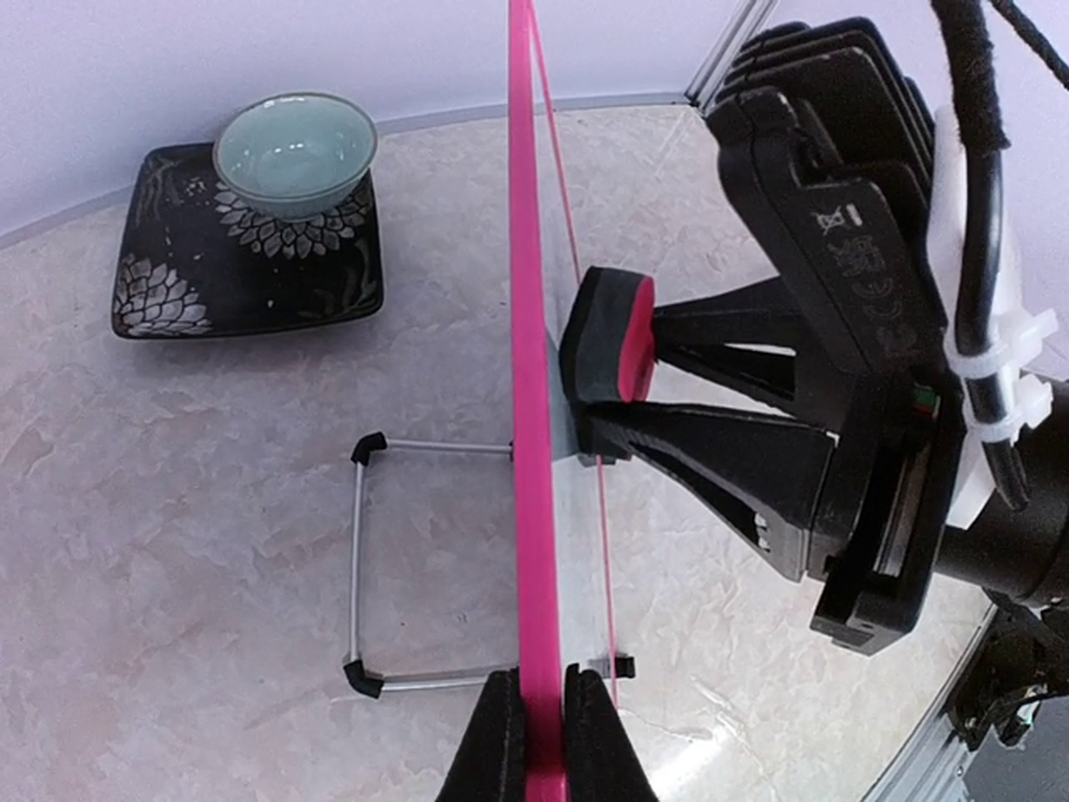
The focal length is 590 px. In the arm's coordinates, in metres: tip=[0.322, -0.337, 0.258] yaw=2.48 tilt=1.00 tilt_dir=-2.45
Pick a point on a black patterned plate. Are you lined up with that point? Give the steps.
Black patterned plate: at (209, 268)
Spot straight below the gripper: (543, 694)
Gap right in the picture ≈ -0.169 m
Gap up in the picture ≈ 0.269 m
Picture right, in the arm's axes = (cos(yaw), sin(yaw)) = (cos(2.48), sin(2.48)) = (-0.789, 0.614)
Picture up, in the arm's axes = (-sin(yaw), cos(yaw)) = (-0.614, -0.789)
Move = gap right * picture right + gap up * picture up = -0.169 * (-0.789, 0.614) + 0.269 * (-0.614, -0.789) = (-0.032, -0.316) m
Goal = tip + move = (0.322, -0.337) + (-0.032, -0.316) = (0.290, -0.653) m
Distance to move = sqrt((-0.032)^2 + (-0.316)^2) = 0.318 m
Lined up (within 0.02 m)? 0.318 >= 0.02, so no
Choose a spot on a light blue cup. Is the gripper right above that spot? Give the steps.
Light blue cup: at (291, 154)
Spot straight below the gripper: (543, 694)
Gap right in the picture ≈ -0.129 m
Gap up in the picture ≈ 0.364 m
Picture right, in the arm's axes = (cos(yaw), sin(yaw)) = (cos(2.48), sin(2.48)) = (-0.789, 0.614)
Picture up, in the arm's axes = (-sin(yaw), cos(yaw)) = (-0.614, -0.789)
Move = gap right * picture right + gap up * picture up = -0.129 * (-0.789, 0.614) + 0.364 * (-0.614, -0.789) = (-0.122, -0.366) m
Goal = tip + move = (0.322, -0.337) + (-0.122, -0.366) = (0.200, -0.703) m
Distance to move = sqrt((-0.122)^2 + (-0.366)^2) = 0.386 m
Lined up (within 0.02 m)? 0.386 >= 0.02, so no
